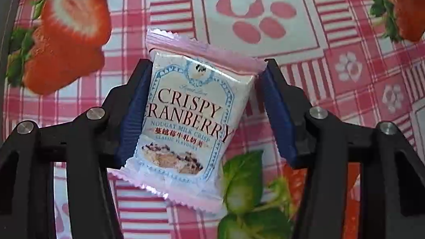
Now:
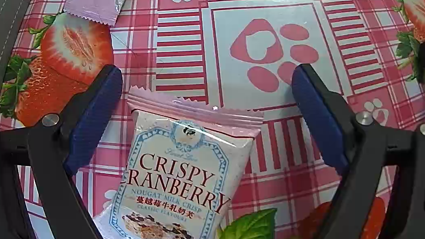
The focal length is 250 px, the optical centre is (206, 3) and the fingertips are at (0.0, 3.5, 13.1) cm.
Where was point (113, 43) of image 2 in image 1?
[110, 6]
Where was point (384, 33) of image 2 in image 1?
out of view
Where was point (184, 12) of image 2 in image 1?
out of view
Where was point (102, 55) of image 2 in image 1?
[100, 17]
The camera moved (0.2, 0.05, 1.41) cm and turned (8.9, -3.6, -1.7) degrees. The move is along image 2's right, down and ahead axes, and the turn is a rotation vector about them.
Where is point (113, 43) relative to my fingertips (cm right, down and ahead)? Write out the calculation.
Same point in image 1: (110, 6)
Lens distortion: small
With the camera's turn undone = (110, 6) rotated by (-8.9, 3.6, 1.7) degrees = (126, 42)
Parallax in x = 126 − 113 = 13 px
Pixels from centre = 126 − 206 = -80 px
Depth = (focal length × move right − pixels from centre × move ahead) ÷ parallax = (250 × 0.2 − (-80) × 1.41) ÷ 13 = (50 − (-112.8)) ÷ 13 = 162.8 ÷ 13 = 12.5 cm
Right of the camera ≈ -4.9 cm
Down from the camera ≈ 2.1 cm
From the fingertips = (right, down, depth) − fingertips = (-4.9, 2.1, 12.5) − (0.0, 3.5, 13.1) = (-4.9, -1.4, -0.6) cm
Between the fingers? maybe
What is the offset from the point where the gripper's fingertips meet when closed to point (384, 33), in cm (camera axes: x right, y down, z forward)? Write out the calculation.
Same point in image 1: out of view, so can't triangulate
Estimated depth ≈ 13.0 cm
Right of the camera ≈ 11.4 cm
Down from the camera ≈ 1.9 cm
From the fingertips = (right, down, depth) − fingertips = (11.4, 1.9, 13.0) − (0.0, 3.5, 13.1) = (11.4, -1.6, -0.1) cm
Between the fingers? no
